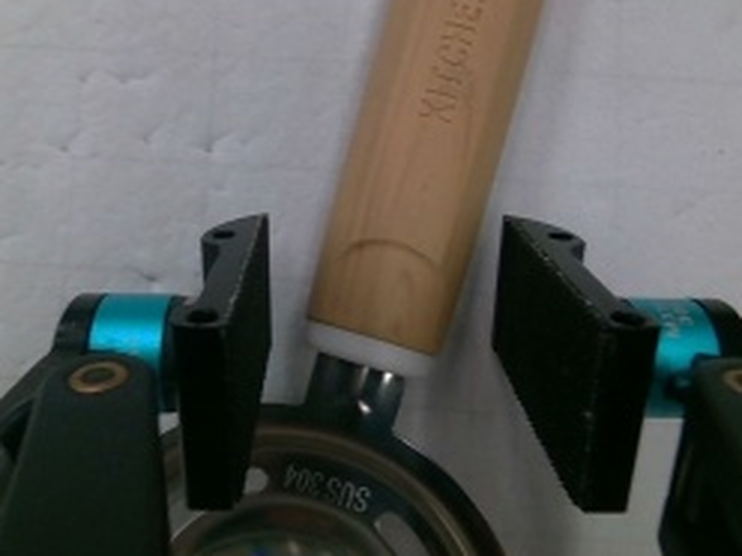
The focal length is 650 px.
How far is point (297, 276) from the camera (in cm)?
11.3
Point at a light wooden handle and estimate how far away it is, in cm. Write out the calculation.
Pixel: (438, 115)
Edge pixels: (365, 92), (506, 132)
Size in pixels = √((506 - 365)² + (132 - 92)²) = 147 px
Physical size ≈ 2.3 cm
Depth = focal length · physical size / size in pixels = 650 · 2.3 / 147 = 10.2 cm
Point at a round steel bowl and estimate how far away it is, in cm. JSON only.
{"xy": [333, 536], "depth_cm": 9.8}
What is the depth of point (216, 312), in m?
0.071
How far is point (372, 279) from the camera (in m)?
0.093
